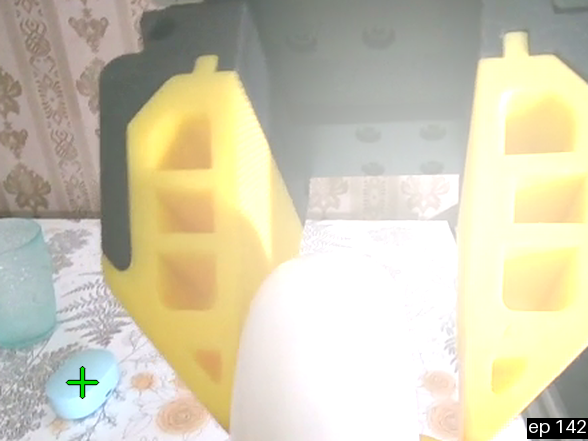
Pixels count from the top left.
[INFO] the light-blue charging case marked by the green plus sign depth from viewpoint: 0.39 meters
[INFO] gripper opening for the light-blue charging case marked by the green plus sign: 0.06 meters
